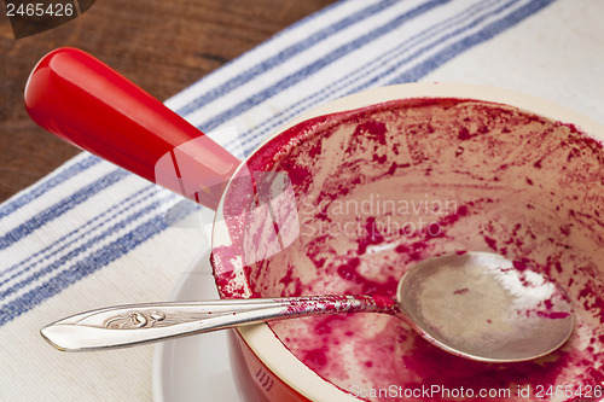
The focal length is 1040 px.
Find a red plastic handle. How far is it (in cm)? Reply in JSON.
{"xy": [125, 126], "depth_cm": 32.2}
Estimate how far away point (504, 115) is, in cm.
34.3
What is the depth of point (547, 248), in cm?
37.0
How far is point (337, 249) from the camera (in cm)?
37.7
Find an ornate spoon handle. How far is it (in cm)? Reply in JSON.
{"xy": [193, 318], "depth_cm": 29.1}
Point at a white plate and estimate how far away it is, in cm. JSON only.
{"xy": [196, 351], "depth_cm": 35.4}
